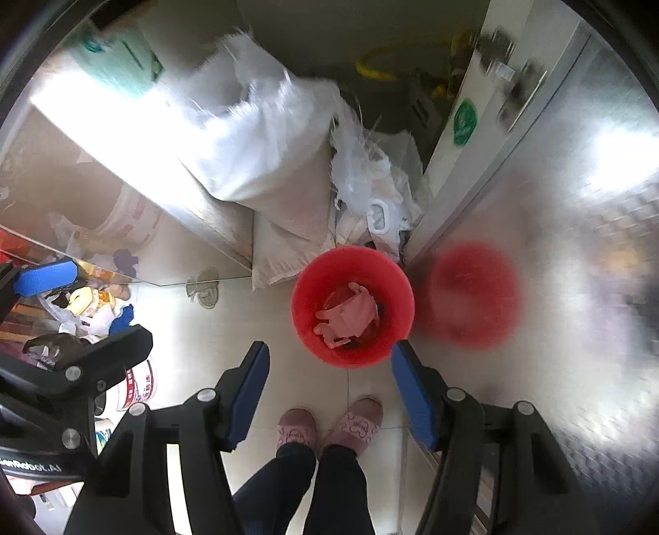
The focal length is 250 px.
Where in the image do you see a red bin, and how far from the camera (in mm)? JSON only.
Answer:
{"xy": [352, 306], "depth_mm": 582}

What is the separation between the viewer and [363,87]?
282 mm

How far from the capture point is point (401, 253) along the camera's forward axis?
479 mm

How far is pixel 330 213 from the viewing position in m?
0.511

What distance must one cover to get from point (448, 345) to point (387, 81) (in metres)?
0.382

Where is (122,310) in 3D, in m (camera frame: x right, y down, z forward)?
(-0.780, 0.113, 0.691)

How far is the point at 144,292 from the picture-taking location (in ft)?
2.325

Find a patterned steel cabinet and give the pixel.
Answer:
(556,205)

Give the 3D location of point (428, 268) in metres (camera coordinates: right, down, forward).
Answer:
(0.150, -0.019, 0.368)

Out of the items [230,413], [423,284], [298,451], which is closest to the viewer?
[230,413]

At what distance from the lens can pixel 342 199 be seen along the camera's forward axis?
394mm

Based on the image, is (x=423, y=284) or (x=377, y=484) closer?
(x=423, y=284)

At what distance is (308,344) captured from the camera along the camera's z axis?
46.8 cm

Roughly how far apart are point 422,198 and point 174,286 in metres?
0.757

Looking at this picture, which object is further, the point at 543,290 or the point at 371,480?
the point at 371,480

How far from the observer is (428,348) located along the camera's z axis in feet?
1.335

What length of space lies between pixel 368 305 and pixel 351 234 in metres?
0.178

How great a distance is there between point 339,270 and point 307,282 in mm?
83

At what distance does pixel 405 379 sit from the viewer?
0.096m
